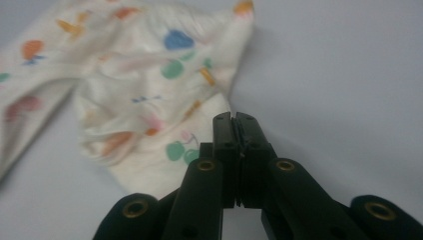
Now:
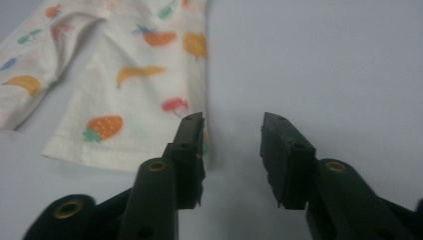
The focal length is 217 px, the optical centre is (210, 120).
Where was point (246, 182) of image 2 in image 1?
out of view
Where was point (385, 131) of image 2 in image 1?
out of view
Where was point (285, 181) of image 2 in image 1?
on the gripper
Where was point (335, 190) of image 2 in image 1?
on the gripper
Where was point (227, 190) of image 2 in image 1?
out of view
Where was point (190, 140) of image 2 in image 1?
on the gripper
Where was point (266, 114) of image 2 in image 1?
moved
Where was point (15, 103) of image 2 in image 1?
out of view
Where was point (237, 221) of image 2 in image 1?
out of view
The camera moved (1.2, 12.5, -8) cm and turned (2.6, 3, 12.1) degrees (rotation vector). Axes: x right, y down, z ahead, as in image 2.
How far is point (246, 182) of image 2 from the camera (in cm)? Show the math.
Match in image 1: out of view, so can't triangulate
Estimated depth ≈ 13.4 cm
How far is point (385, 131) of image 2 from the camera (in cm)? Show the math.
Match in image 1: out of view, so can't triangulate
Estimated depth ≈ 13.1 cm
